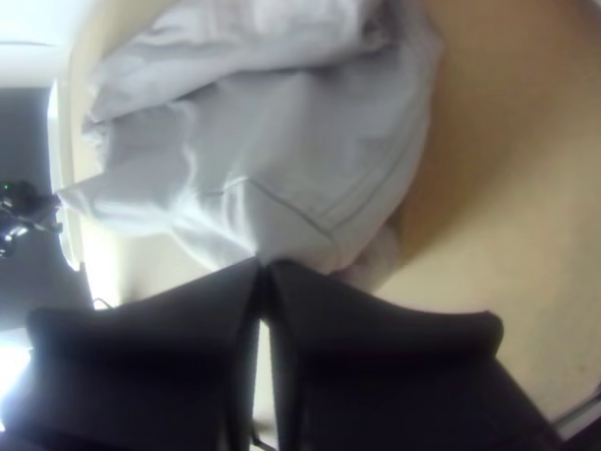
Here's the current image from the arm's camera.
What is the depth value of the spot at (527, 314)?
The spot at (527, 314) appears at a camera distance of 17.3 centimeters.
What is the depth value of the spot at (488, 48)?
The spot at (488, 48) appears at a camera distance of 15.7 centimeters.
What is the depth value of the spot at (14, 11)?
The spot at (14, 11) appears at a camera distance of 59.2 centimeters.
